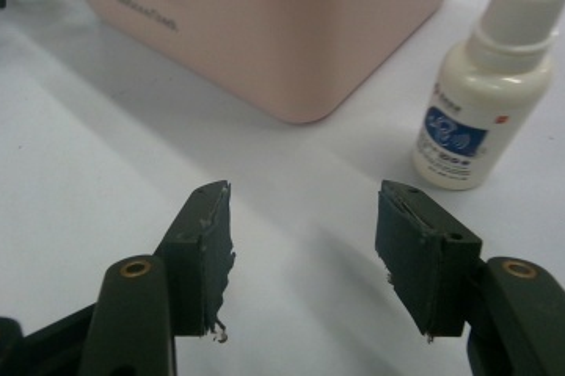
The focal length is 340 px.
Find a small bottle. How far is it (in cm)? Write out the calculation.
Position in the image: (495, 75)
Edge pixels: (446, 55), (530, 113)
Size in the image = √((530 - 446)² + (113 - 55)²) = 102 px
Physical size ≈ 3.0 cm
Depth = focal length × physical size / size in the image = 340 × 3.0 / 102 = 10.0 cm
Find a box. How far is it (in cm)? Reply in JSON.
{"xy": [289, 50], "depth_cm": 13.0}
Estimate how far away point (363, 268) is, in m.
0.125
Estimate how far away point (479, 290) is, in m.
0.066
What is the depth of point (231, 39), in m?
0.144
